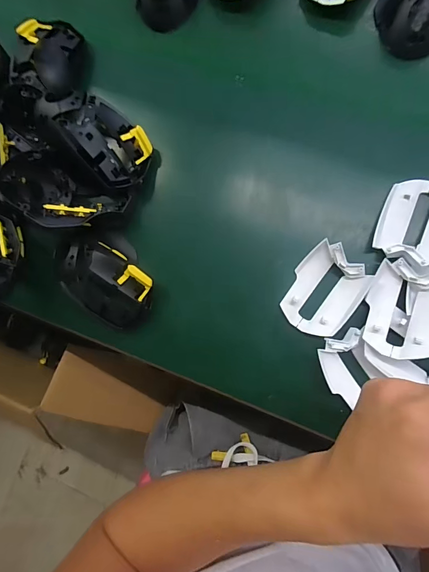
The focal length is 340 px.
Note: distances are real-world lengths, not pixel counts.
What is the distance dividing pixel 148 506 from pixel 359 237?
0.979ft

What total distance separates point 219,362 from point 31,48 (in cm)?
37.3

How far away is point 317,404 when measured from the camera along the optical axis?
0.294 m

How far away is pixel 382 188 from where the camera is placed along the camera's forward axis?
12.63 inches

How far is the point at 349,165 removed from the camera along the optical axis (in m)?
0.333

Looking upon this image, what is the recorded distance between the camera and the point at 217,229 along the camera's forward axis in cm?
34.5

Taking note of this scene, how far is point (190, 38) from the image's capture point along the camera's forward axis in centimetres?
36.7

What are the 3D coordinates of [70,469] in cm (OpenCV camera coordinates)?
(-43.0, 54.7, 101.4)

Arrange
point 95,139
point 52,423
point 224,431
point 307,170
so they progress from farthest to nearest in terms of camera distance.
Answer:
point 52,423, point 224,431, point 307,170, point 95,139

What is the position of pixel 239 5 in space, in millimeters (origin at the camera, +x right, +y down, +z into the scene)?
(26, -298, 362)

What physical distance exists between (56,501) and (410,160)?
1.227m

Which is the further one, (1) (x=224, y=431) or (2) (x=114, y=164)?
(1) (x=224, y=431)

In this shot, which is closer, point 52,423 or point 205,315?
point 205,315

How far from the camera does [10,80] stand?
0.344m

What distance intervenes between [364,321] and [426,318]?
0.047 meters

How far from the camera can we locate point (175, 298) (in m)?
0.338

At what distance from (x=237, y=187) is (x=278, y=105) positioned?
9.6 cm

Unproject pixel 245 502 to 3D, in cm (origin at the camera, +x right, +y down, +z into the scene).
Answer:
(2.1, 15.0, 23.5)

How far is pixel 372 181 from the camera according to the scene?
1.066ft

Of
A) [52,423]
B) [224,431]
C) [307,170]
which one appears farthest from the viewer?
[52,423]

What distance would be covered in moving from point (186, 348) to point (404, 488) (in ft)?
0.710

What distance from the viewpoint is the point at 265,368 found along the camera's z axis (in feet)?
1.058
